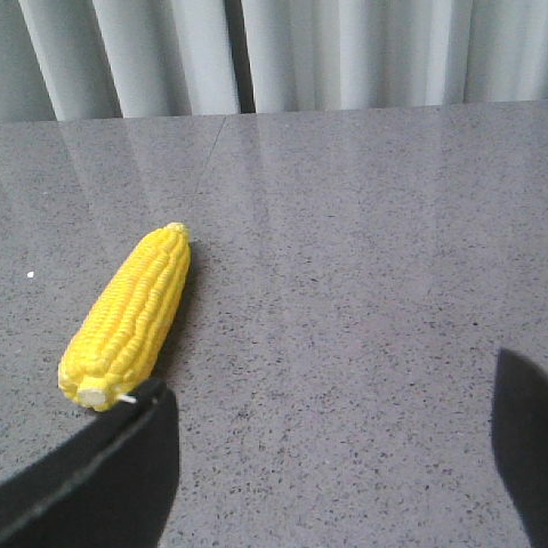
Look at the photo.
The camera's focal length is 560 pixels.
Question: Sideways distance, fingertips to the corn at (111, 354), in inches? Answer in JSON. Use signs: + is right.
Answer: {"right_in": -4.9}

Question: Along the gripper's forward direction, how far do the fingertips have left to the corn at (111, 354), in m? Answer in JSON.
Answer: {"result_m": 0.179}

